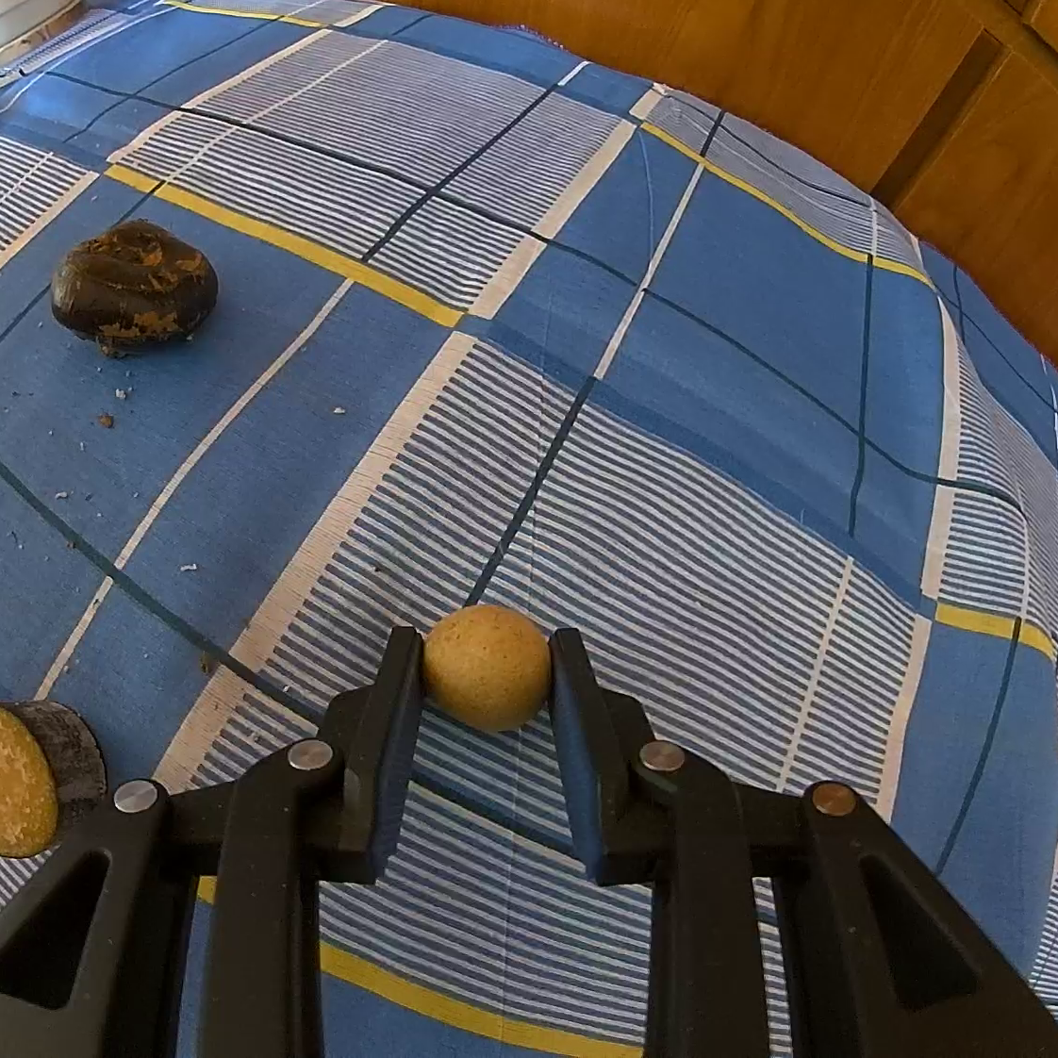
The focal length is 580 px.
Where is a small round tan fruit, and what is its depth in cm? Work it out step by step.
Position in the image: (487, 664)
Edges: (487, 605), (487, 731)
Size in pixels = 731 - 605 = 126 px
Real size ≈ 2.5 cm
Distance = focal length × real size / size in pixels = 580 × 2.5 / 126 = 11.5 cm
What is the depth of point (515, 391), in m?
0.154
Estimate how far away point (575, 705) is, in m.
0.094
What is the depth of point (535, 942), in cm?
9.8
